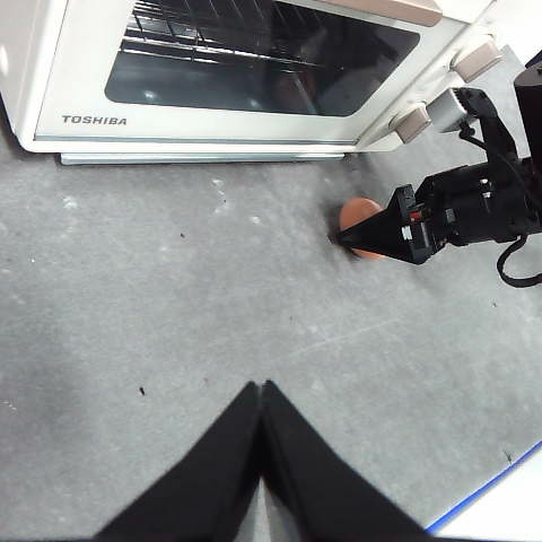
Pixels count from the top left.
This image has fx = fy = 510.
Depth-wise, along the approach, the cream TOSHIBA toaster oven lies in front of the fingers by 0.214 m.
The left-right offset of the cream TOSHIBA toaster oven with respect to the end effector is 0.086 m to the left.
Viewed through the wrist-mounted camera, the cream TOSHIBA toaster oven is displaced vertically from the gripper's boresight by 0.070 m up.
